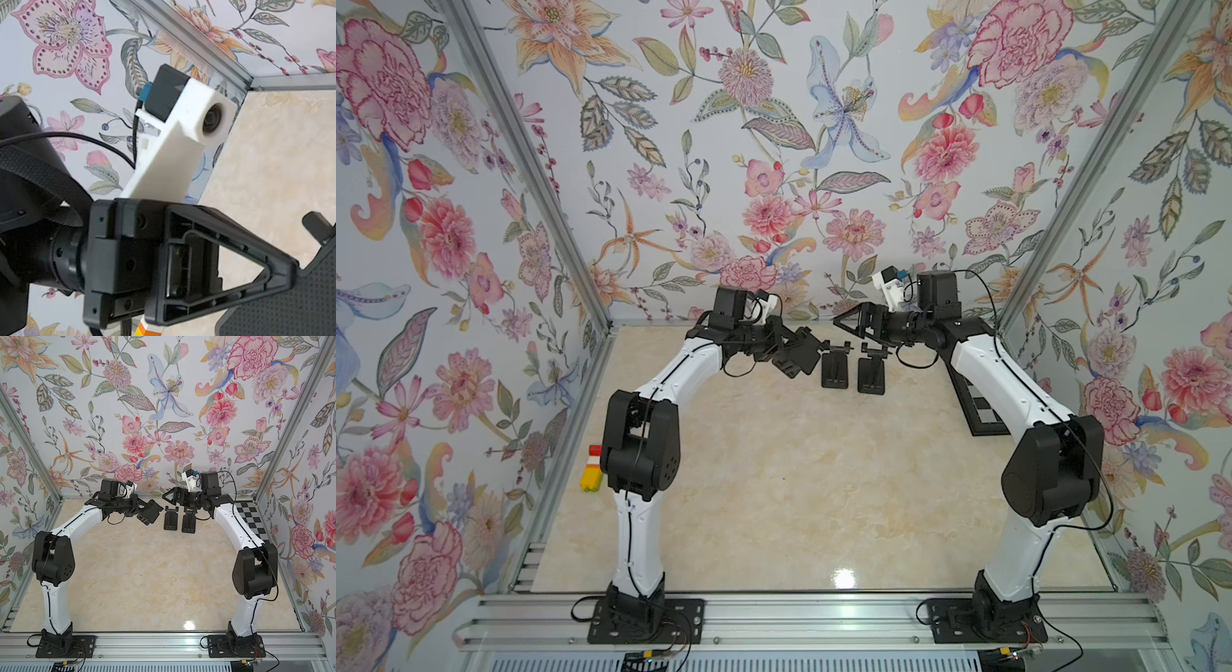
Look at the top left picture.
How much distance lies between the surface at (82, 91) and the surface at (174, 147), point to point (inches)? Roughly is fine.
22 inches
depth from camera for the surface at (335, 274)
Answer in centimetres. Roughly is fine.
17 centimetres
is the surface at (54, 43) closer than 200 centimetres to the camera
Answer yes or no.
Yes
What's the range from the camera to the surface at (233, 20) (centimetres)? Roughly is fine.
64 centimetres
